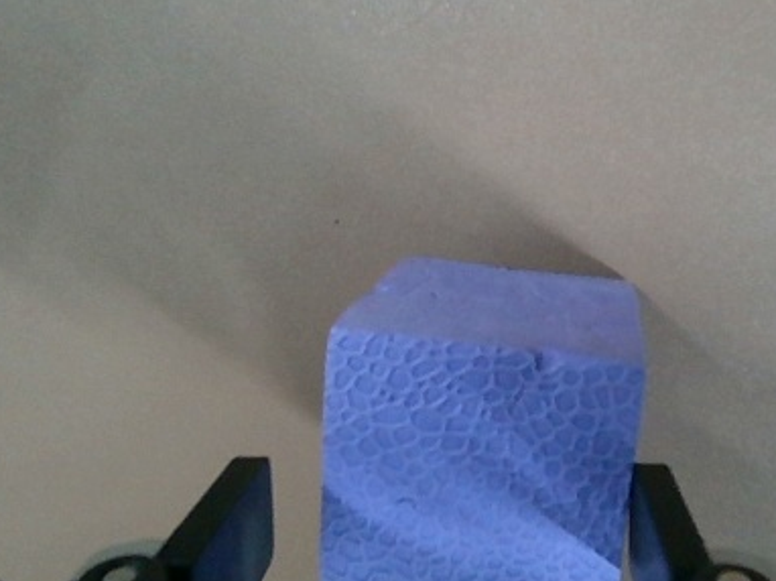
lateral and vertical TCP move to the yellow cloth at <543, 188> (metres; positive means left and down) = not found
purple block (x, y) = <478, 449>
